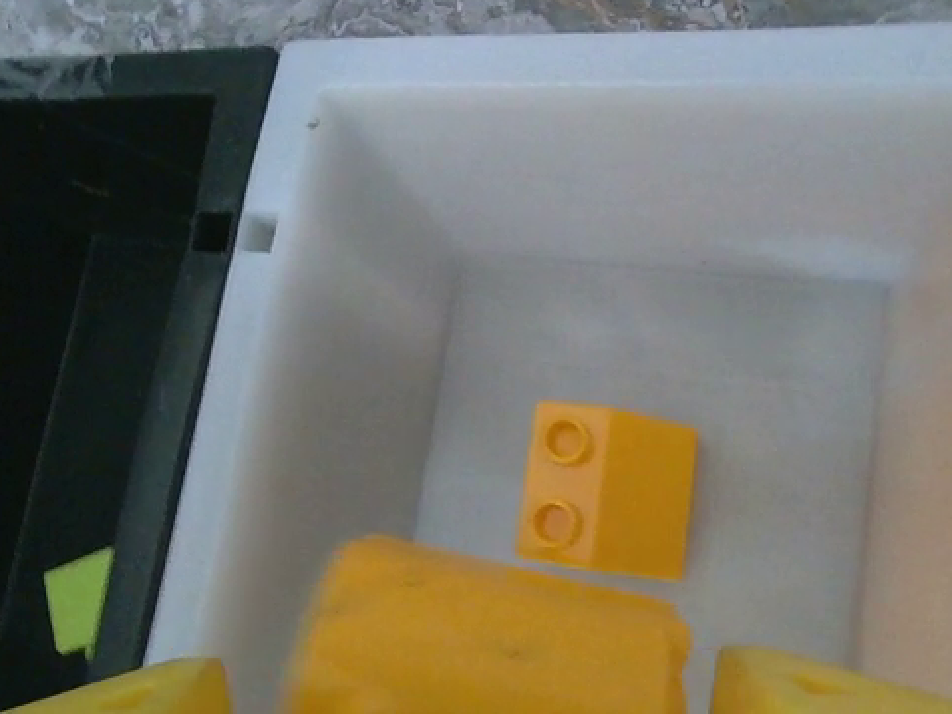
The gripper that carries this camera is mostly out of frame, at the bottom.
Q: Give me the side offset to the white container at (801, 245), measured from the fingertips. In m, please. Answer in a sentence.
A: The left/right gap between the gripper fingers and the white container at (801, 245) measures 0.068 meters right.
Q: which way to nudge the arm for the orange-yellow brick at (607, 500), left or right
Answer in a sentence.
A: To line up with the orange-yellow brick at (607, 500), the gripper must shift right.
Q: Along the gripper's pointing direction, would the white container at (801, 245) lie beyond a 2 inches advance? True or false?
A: True.
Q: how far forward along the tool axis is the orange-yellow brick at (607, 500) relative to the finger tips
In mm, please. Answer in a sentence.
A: The forward distance from the fingertips along the gripper's axis to the orange-yellow brick at (607, 500) is 56 millimeters.
